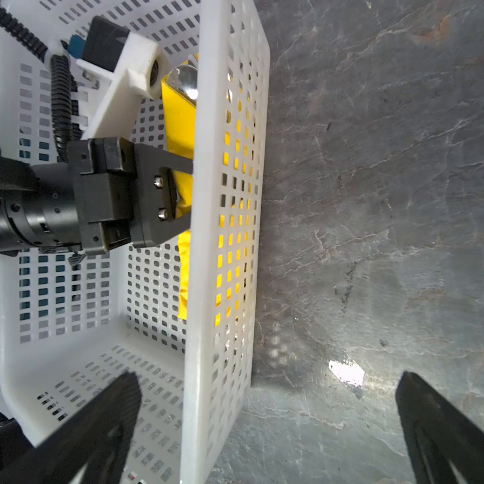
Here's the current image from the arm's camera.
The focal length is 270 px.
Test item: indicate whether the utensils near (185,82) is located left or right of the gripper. In the photo, the utensils near (185,82) is found to the left of the gripper.
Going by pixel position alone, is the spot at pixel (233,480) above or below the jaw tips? The spot at pixel (233,480) appears below the jaw tips in the picture.
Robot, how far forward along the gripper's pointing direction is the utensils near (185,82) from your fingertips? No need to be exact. The remaining forward travel before the fingers are even with the utensils near (185,82) is 6 in.
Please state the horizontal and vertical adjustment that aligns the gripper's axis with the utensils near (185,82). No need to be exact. The sideways and vertical offset from the gripper's axis to the utensils near (185,82) is 2 in to the left and 4 in up.
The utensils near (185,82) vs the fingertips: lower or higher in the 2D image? The utensils near (185,82) is higher in the 2D image.
